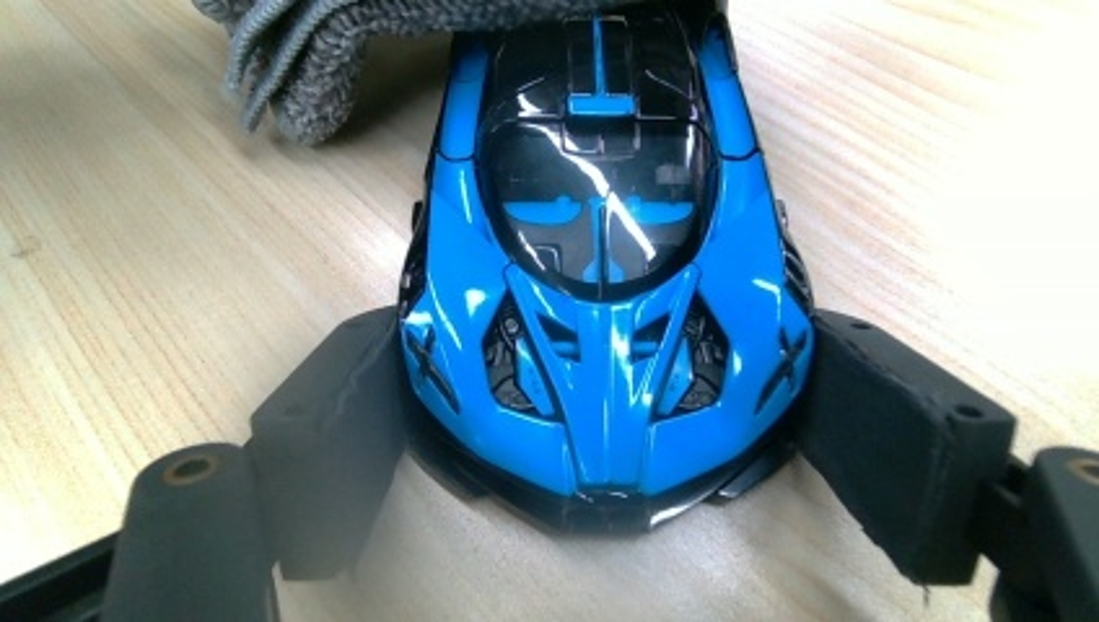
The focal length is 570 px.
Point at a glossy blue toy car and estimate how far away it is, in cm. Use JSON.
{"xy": [607, 299], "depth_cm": 9.2}
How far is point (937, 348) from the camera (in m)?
0.111
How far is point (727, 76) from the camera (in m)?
0.116
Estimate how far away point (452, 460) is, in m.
0.093
